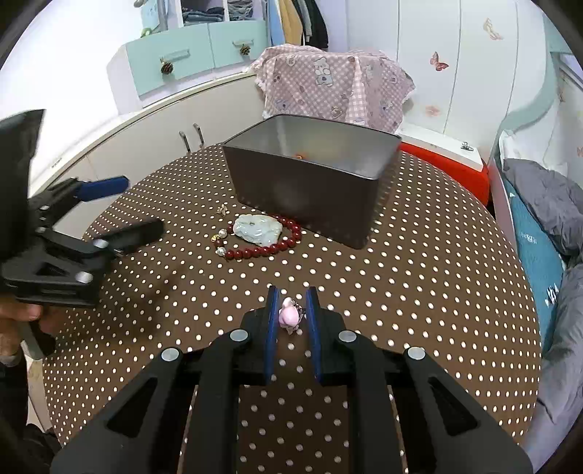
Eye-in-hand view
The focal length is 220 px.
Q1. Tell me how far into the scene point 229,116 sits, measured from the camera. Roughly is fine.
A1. Roughly 84 cm.

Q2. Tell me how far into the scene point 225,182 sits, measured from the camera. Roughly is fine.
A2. Roughly 27 cm.

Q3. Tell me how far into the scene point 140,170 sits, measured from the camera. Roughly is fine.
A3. Roughly 62 cm.

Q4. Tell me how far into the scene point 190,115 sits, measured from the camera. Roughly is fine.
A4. Roughly 69 cm.

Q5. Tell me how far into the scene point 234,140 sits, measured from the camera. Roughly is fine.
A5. Roughly 19 cm.

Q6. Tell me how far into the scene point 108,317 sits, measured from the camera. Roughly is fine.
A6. Roughly 15 cm.

